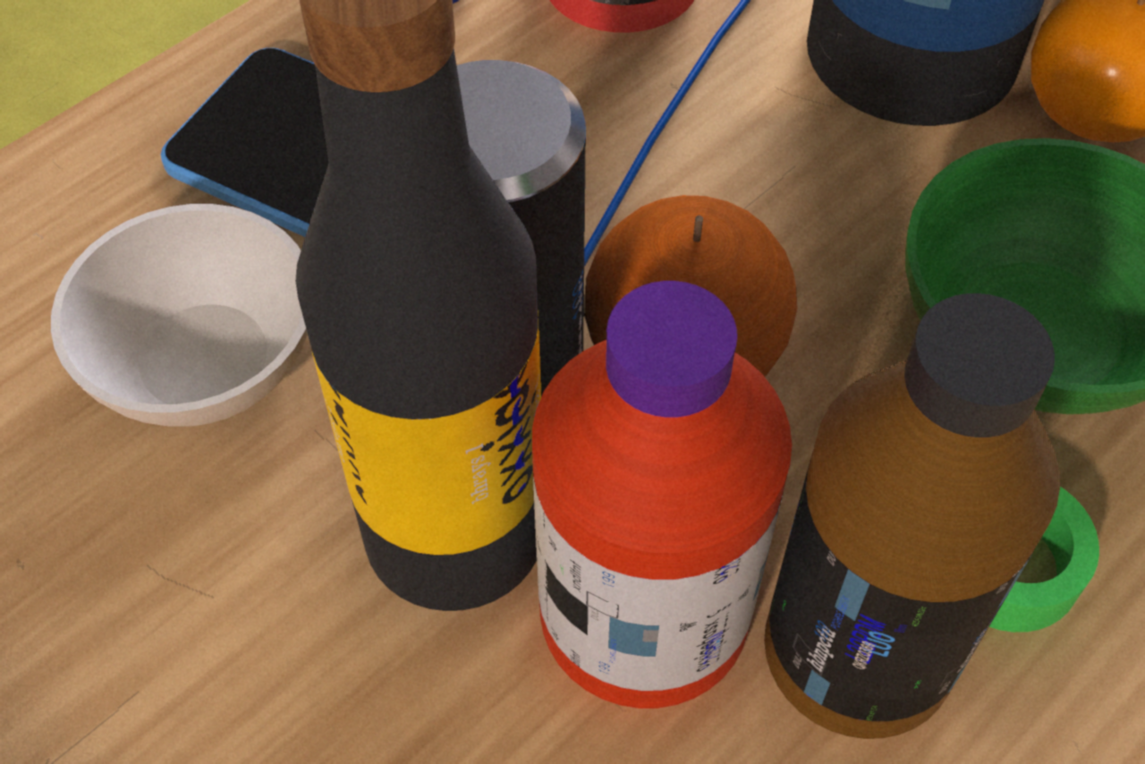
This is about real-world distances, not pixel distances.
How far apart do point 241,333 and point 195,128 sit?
100 mm

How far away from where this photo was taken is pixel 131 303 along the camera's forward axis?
1.665ft

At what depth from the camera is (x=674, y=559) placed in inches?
13.89

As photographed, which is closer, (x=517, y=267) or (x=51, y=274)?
(x=517, y=267)

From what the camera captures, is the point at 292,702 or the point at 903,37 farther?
the point at 903,37

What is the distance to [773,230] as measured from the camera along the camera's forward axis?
0.542 m

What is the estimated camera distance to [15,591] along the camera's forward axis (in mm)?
459

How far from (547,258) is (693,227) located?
0.226 feet

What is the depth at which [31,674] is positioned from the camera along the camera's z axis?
17.46 inches

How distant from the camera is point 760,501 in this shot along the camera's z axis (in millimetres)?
354

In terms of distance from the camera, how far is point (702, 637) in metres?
0.399

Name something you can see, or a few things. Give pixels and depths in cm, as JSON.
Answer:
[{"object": "bottle", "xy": [656, 499], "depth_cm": 34.4}]

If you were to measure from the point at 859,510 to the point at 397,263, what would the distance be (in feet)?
0.405

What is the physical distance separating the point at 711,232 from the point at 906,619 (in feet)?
0.491

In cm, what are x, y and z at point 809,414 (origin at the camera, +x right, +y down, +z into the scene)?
(8.2, 1.1, 49.6)

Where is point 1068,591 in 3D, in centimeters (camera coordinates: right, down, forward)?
(15.2, 6.4, 43.8)

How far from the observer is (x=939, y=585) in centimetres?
34.3

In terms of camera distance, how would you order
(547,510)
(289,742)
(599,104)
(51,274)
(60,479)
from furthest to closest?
(599,104), (51,274), (60,479), (289,742), (547,510)
